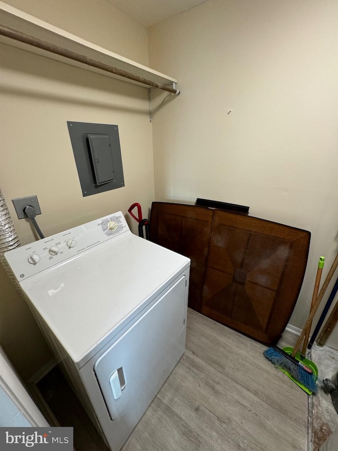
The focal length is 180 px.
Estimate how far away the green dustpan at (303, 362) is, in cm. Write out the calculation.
Opposite edges: (282, 347), (317, 378)
Actual size ≈ 35.4 cm
Size in the image = √((317 - 282)² + (378 - 347)²) = 47 px
Distance = focal length · actual size / size in the image = 180 · 35.4 / 47 = 135.6 cm
